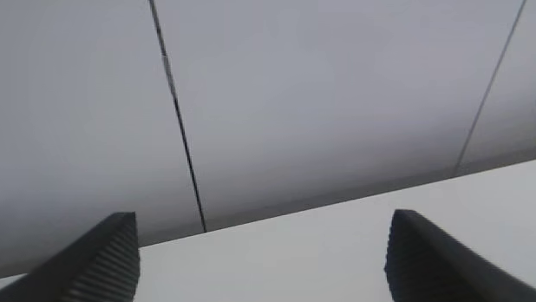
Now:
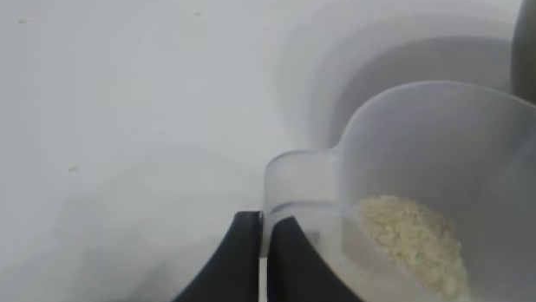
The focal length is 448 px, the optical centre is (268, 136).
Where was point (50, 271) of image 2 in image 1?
out of view
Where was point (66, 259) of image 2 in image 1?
out of view
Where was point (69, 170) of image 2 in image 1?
out of view
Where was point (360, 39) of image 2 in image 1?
out of view
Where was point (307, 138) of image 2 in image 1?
out of view
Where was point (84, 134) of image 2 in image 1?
out of view
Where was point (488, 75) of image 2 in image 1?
out of view
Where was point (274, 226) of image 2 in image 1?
on the gripper
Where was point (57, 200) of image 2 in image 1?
out of view
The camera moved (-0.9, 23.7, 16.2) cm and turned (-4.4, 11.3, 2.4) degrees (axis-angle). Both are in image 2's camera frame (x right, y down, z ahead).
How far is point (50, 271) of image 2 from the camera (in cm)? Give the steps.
Same point in image 1: out of view, so can't triangulate
Depth by eye ≈ 16.8 cm
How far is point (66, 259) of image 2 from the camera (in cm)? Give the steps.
Same point in image 1: out of view, so can't triangulate
Depth by eye ≈ 17.1 cm
